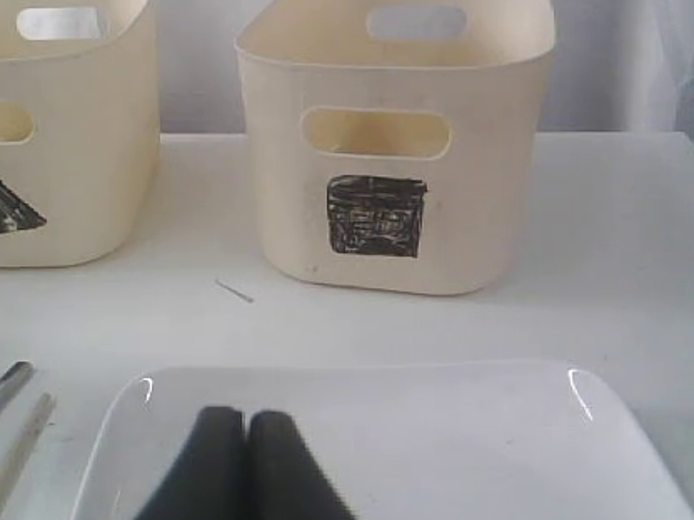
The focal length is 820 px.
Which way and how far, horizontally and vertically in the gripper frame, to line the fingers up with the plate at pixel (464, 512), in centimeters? right 9.8, down 16.4
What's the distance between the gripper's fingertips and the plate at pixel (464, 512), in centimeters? 27.2
